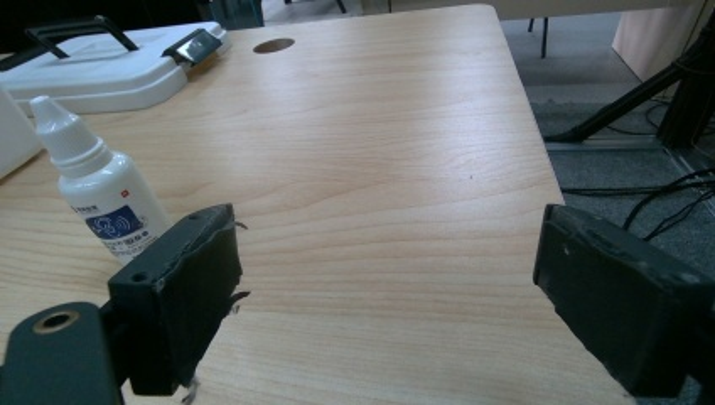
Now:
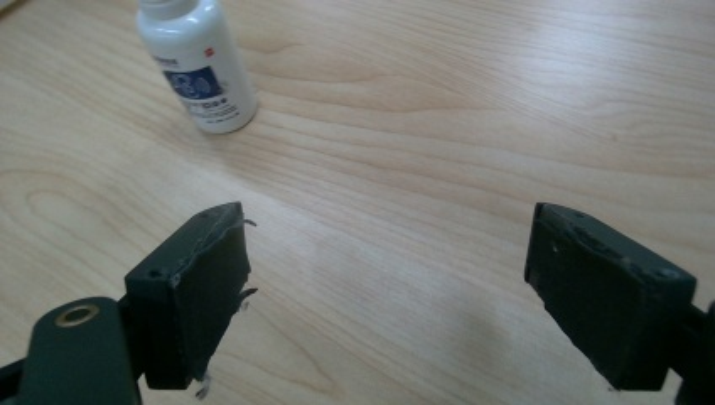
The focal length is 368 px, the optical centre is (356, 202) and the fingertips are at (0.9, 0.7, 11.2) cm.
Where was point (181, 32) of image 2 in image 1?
[98, 183]
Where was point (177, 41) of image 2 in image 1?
[95, 189]
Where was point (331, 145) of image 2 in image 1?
[249, 248]
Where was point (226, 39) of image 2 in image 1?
[140, 182]
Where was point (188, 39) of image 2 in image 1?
[104, 186]
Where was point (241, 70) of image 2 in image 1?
[160, 208]
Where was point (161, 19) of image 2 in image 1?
[79, 176]
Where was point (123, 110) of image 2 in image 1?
[51, 275]
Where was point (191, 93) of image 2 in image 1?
[113, 233]
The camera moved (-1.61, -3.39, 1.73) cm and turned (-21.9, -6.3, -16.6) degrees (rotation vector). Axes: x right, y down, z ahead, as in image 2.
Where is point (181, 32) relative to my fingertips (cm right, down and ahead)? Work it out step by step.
Match in image 1: (98, 183)
Lens distortion: small
With the camera's turn undone = (98, 183) rotated by (21.9, 6.3, 16.6) degrees = (162, -36)
Shift in y = -36 - 32 = -68 px
Pixels from centre = -36 - 202 = -238 px
Depth = (focal length * move down - pixels from centre * move ahead) / shift = (368 * (-3.39) - (-238) * 1.73) / (-68) = (-1247.52 - (-411.74)) / (-68) = -835.78 / (-68) = 12.3 cm
Right of the camera = (x - centre x) * depth / focal length = (181 - 356) * 12.3 / 368 = -5.8 cm
Down from the camera = (y - centre y) * depth / focal length = (32 - 202) * 12.3 / 368 = -5.7 cm
From the fingertips = (right, down, depth) - fingertips = (-5.8, -5.7, 12.3) - (0.9, 0.7, 11.2) = (-6.7, -6.4, 1.1) cm
Is that point where the fingertips would close? no
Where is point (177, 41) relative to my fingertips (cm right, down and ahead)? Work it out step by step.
Match in image 1: (95, 189)
Lens distortion: small
With the camera's turn undone = (95, 189) rotated by (21.9, 6.3, 16.6) degrees = (159, -29)
Shift in y = -29 - 41 = -70 px
Pixels from centre = -29 - 202 = -231 px
Depth = (focal length * move down - pixels from centre * move ahead) / shift = (368 * (-3.39) - (-231) * 1.73) / (-70) = (-1247.52 - (-399.63)) / (-70) = -847.89 / (-70) = 12.1 cm
Right of the camera = (x - centre x) * depth / focal length = (177 - 356) * 12.1 / 368 = -5.9 cm
Down from the camera = (y - centre y) * depth / focal length = (41 - 202) * 12.1 / 368 = -5.3 cm
From the fingertips = (right, down, depth) - fingertips = (-5.9, -5.3, 12.1) - (0.9, 0.7, 11.2) = (-6.8, -6.0, 0.9) cm
Is that point where the fingertips would close? no
